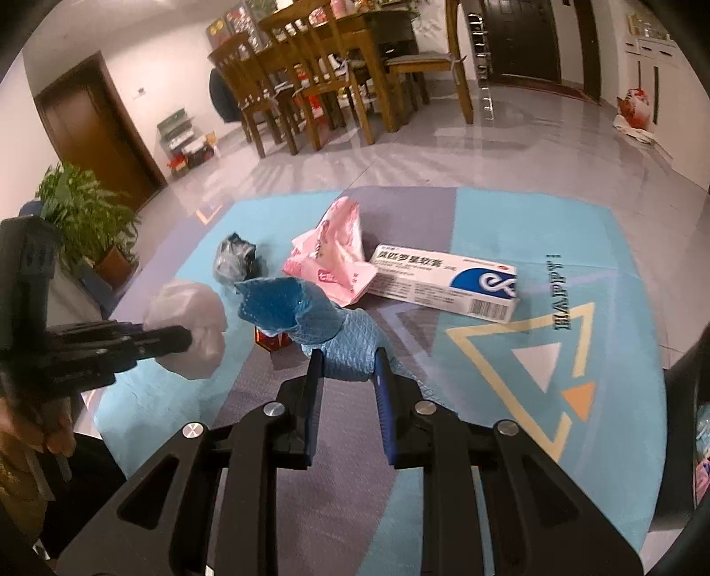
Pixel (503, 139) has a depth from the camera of 1071 millimetres.
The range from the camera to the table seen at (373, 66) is 1095 millimetres.
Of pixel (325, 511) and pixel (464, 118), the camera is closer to pixel (325, 511).
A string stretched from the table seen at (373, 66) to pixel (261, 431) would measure 1596 millimetres.
